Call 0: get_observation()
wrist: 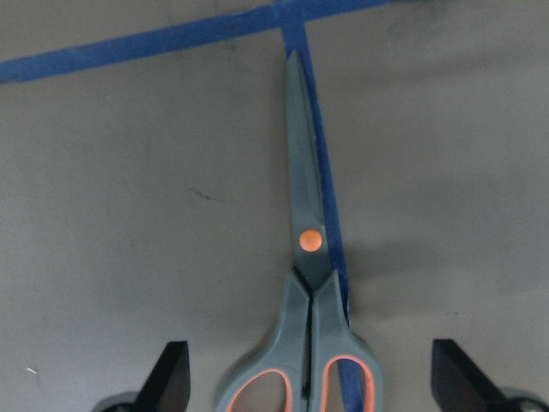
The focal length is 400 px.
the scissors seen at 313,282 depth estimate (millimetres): 184
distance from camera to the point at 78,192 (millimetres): 183
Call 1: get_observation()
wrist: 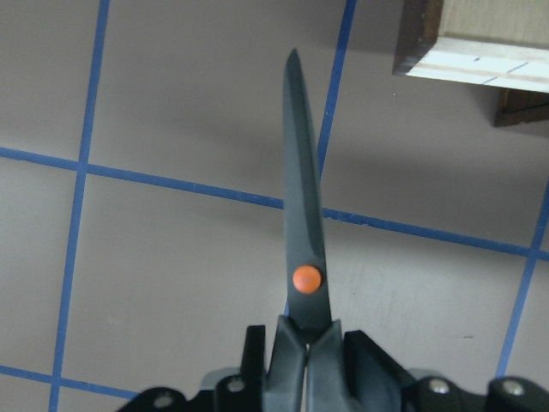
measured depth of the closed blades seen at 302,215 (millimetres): 145
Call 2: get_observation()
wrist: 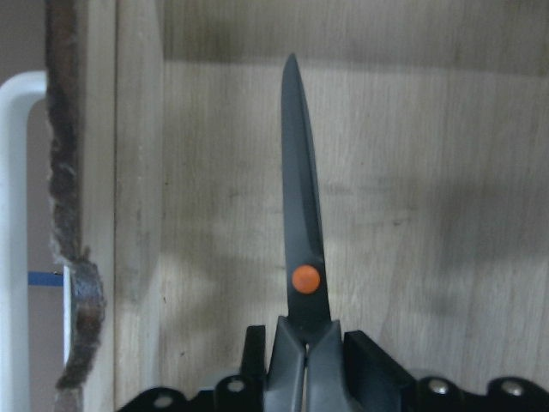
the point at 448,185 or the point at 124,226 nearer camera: point at 124,226
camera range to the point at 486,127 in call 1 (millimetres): 400
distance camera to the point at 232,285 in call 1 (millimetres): 425
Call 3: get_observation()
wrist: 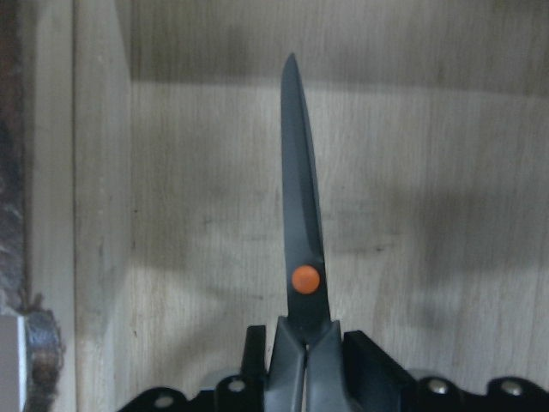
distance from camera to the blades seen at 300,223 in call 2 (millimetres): 145
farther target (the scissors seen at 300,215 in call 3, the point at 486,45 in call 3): point at 486,45 in call 3
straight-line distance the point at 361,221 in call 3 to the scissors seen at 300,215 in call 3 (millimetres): 56
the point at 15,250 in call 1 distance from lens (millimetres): 425
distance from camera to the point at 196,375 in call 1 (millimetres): 438
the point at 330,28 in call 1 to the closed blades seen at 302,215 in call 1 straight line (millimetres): 307
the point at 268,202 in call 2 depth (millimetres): 194
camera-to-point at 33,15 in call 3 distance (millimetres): 111
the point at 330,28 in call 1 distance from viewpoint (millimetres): 391
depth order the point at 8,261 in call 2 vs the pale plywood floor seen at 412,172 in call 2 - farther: pale plywood floor seen at 412,172 in call 2
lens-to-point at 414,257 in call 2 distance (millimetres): 203
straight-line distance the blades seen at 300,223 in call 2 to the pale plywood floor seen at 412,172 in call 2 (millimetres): 83
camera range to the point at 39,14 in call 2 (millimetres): 273
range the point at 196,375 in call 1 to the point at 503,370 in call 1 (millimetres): 336
